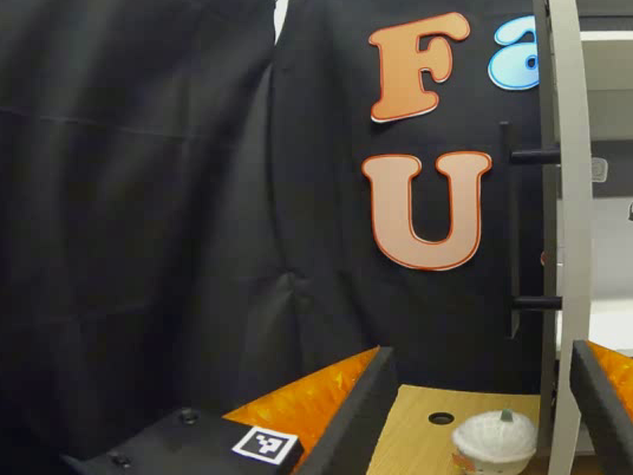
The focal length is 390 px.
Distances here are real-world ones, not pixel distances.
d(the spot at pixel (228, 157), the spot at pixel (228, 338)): 51.4 centimetres.
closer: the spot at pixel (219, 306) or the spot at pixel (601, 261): The spot at pixel (601, 261).
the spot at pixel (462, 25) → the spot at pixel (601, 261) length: 77.1 centimetres.
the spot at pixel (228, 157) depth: 98.7 centimetres.
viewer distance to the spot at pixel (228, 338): 93.6 centimetres.
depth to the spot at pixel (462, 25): 79.5 centimetres.
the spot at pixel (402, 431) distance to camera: 72.9 centimetres.
